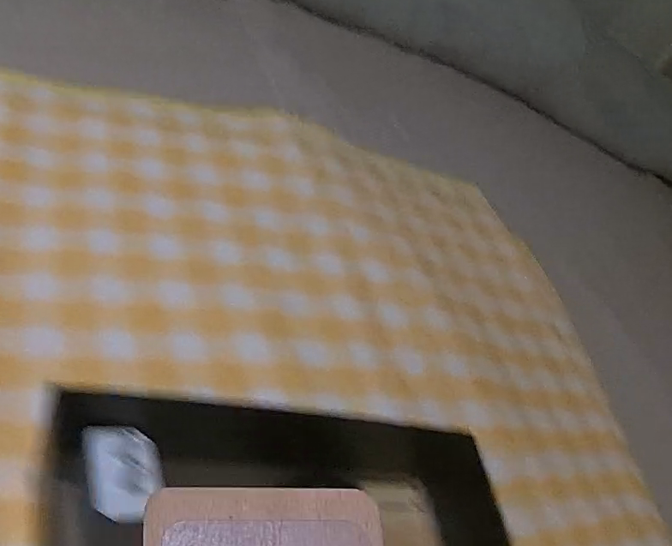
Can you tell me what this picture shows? A blurry close view of a checked cloth spread over a grey surface, with a dark-rimmed box or tray holding a small whitish item, and a pinkish-tan piece at the bottom edge that may be part of the gripper.
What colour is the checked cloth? It is yellow-orange and white.
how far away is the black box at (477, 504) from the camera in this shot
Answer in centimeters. 28.2
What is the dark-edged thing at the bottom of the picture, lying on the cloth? A black box or tray
